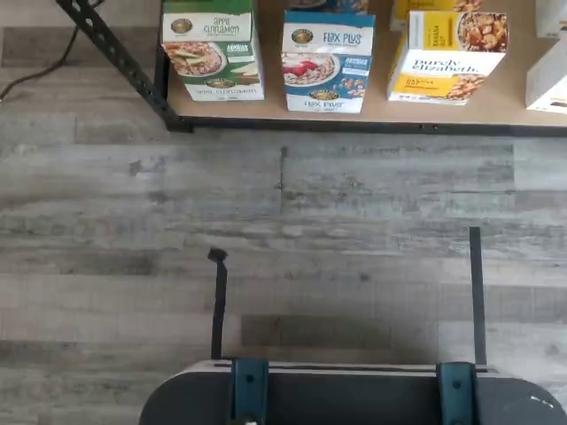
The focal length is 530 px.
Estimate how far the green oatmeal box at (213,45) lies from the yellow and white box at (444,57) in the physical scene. 319 mm.
